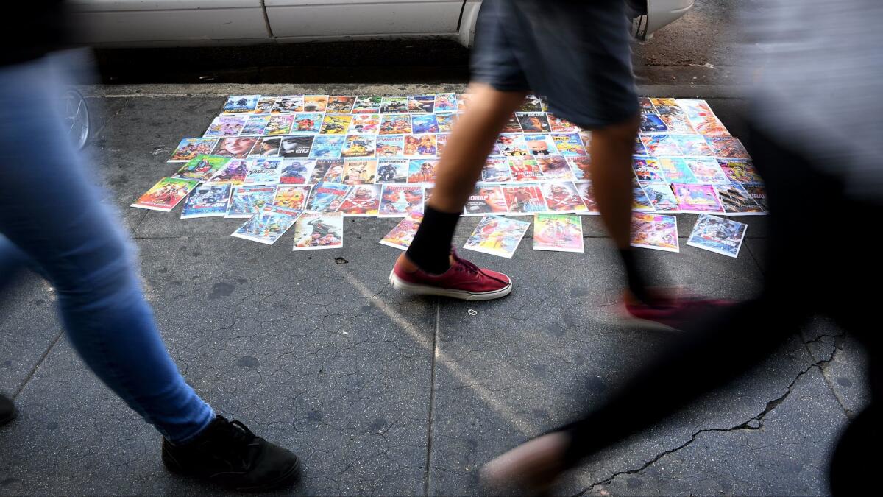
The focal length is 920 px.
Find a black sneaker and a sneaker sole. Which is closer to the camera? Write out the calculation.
Black sneaker: pixel (233, 458), depth ~ 163.1 cm
Sneaker sole: pixel (447, 291), depth ~ 205.3 cm
Depths: 163.1 < 205.3
Closer to the camera: black sneaker
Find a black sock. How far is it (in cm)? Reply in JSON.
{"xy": [433, 241], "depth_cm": 195.1}
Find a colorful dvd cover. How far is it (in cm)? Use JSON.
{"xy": [268, 224], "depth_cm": 235.5}
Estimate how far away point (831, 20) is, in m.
1.219
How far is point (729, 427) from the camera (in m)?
1.774
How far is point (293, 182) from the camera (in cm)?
253.4
